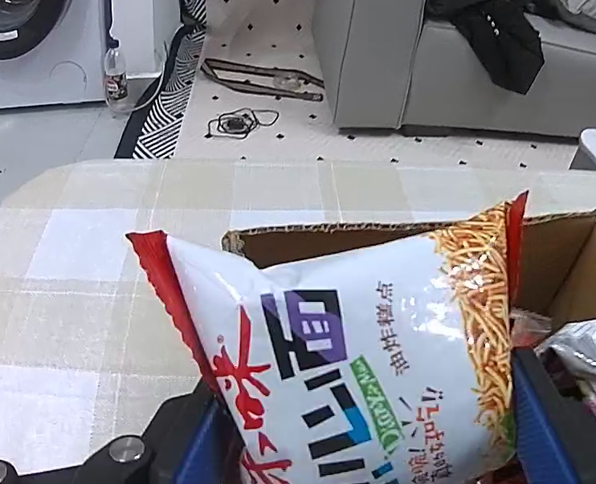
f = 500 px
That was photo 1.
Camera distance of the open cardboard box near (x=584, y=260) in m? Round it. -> 0.4 metres
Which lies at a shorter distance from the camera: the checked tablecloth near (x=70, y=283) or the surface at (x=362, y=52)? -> the checked tablecloth near (x=70, y=283)
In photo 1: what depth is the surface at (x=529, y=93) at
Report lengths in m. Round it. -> 1.8 metres
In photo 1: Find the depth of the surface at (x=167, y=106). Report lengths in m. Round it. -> 2.0 metres
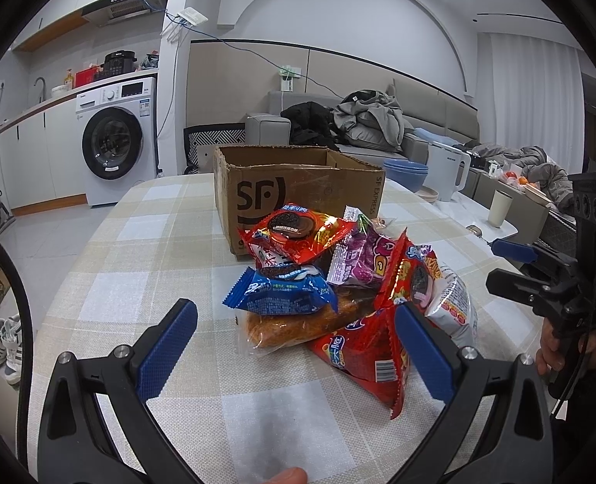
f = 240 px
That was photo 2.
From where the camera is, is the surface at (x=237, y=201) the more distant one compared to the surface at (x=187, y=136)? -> no
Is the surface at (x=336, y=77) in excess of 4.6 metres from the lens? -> no
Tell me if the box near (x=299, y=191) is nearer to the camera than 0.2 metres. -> no
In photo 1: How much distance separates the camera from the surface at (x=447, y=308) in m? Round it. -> 0.1 metres
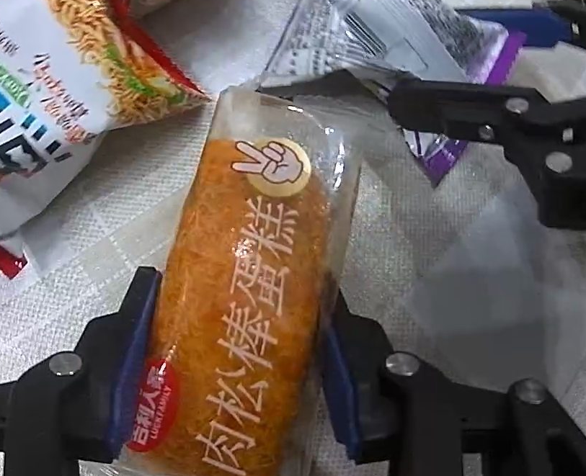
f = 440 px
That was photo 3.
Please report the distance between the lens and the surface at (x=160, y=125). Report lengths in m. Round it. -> 0.2 metres
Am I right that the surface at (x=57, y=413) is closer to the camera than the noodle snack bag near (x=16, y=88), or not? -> yes
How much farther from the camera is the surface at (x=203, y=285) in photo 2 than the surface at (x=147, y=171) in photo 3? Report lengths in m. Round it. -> 0.1 metres
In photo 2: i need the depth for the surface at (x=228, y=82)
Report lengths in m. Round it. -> 2.2 metres
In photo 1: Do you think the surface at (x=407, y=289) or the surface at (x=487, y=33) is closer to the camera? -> the surface at (x=407, y=289)
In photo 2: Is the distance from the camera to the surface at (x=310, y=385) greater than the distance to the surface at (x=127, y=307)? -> no
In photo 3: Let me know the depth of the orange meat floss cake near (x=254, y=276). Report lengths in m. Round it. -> 0.1 metres
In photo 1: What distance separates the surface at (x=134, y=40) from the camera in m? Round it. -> 1.9 metres
